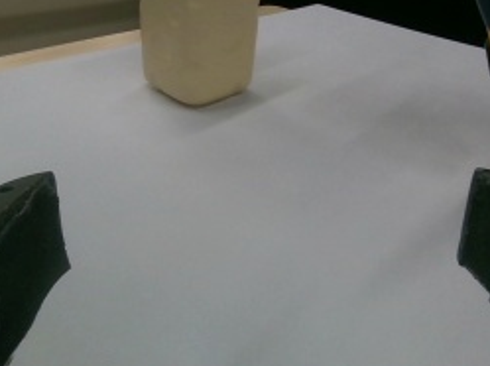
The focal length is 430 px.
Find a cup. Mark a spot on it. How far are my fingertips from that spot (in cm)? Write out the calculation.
Where the fingertips would meet: at (255, 188), depth ≈ 11.4 cm
Cup: at (199, 6), depth ≈ 31.5 cm
Forward = object depth - fingertip depth = 31.5 - 11.4 = 20.1 cm
Right of the fingertips ≈ -2.4 cm
Down from the fingertips ≈ -12.1 cm
Straight-line distance = sqrt(forward^2 + right^2 + down^2) = sqrt(20.1^2 + (-2.4)^2 + (-12.1)^2) = 23.6 cm
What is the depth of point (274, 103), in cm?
38.5
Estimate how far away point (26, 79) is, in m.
0.399
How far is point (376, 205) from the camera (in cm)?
27.1
